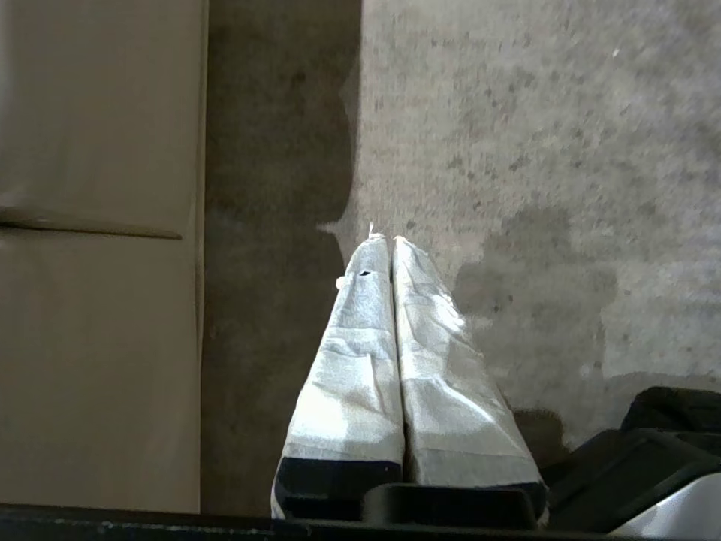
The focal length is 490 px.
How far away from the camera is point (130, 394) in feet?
0.888

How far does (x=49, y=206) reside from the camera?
19.8 centimetres

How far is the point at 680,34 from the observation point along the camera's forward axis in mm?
549

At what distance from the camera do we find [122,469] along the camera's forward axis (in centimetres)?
25.8

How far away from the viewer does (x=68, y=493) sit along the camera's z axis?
0.207 metres

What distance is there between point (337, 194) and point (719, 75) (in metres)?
0.440

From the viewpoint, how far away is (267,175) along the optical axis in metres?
0.556

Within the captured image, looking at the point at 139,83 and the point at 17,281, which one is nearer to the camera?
the point at 17,281

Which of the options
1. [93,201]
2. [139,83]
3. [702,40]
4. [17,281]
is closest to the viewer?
[17,281]

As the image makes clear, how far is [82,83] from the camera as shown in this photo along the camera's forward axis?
0.668ft

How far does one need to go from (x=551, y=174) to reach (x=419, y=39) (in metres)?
0.212

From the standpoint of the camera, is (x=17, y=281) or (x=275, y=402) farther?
(x=275, y=402)

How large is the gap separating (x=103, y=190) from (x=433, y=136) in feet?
1.298

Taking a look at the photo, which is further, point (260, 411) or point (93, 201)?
point (260, 411)

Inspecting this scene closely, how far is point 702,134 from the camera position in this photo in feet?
1.812

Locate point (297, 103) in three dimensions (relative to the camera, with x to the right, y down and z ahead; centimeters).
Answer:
(-7.2, -19.0, 55.4)

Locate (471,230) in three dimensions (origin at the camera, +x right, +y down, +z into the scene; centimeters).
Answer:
(12.5, -4.5, 55.9)

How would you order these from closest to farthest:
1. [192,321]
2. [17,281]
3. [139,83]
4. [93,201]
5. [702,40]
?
1. [17,281]
2. [93,201]
3. [139,83]
4. [192,321]
5. [702,40]

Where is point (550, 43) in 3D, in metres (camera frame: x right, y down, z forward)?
(0.210, -0.252, 0.550)

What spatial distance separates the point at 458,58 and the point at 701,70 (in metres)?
0.266

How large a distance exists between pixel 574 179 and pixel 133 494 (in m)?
0.520

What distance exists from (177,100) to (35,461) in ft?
0.782

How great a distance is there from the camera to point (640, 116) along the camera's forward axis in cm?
55.2
